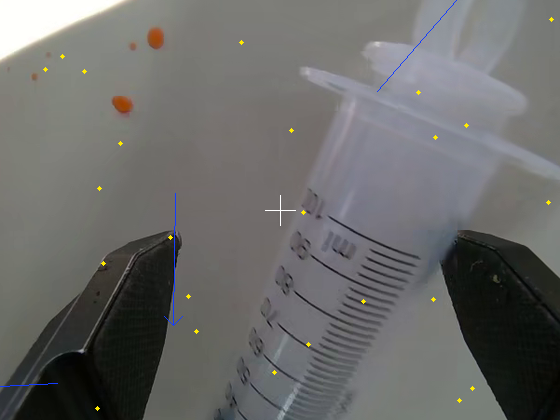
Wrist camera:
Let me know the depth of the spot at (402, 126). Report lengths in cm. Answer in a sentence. I'd estimate 7.7 centimetres.
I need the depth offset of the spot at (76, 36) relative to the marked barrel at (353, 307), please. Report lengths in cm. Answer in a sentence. It's 4.3 centimetres deeper.
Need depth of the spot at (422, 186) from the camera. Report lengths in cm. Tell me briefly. About 7.9 centimetres from the camera.
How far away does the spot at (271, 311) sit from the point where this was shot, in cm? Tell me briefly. Looks like 9.4 centimetres.
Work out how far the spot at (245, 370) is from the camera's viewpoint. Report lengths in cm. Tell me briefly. Roughly 10.0 centimetres from the viewpoint.
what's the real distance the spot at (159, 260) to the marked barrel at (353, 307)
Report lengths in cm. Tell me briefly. ~4.6 centimetres
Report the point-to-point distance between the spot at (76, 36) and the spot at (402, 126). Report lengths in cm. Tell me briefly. Somewhere around 11.8 centimetres.
